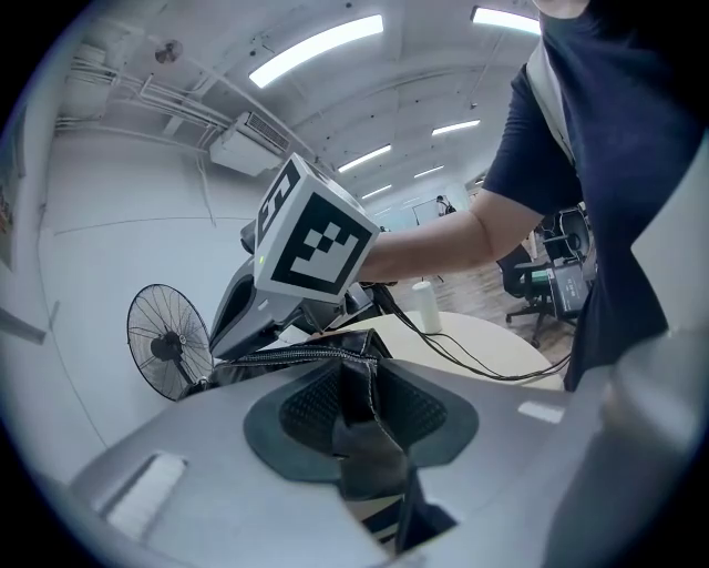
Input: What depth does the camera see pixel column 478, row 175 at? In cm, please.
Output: It's roughly 422.5 centimeters from the lens.
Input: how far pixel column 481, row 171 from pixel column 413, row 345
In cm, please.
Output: approx 643.2 centimeters
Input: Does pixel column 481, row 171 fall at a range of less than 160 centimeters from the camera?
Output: No.
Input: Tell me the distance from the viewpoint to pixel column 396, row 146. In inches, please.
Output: 151.9 inches.
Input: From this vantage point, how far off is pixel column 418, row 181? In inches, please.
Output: 210.5 inches.
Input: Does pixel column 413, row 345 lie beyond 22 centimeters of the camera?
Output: Yes.
